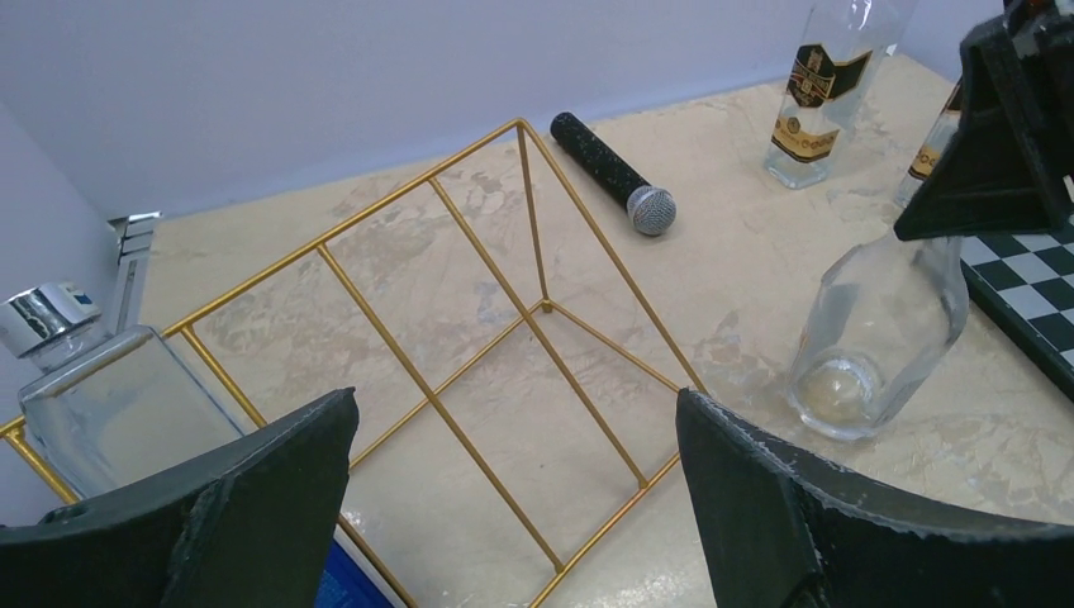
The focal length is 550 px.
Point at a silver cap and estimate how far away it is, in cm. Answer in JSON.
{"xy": [53, 307], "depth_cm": 22.9}
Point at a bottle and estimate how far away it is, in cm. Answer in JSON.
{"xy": [855, 28], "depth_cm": 51.1}
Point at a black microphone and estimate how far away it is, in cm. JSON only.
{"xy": [646, 202], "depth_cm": 57.5}
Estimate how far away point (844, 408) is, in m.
0.418
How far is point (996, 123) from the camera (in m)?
0.250
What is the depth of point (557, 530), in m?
0.410
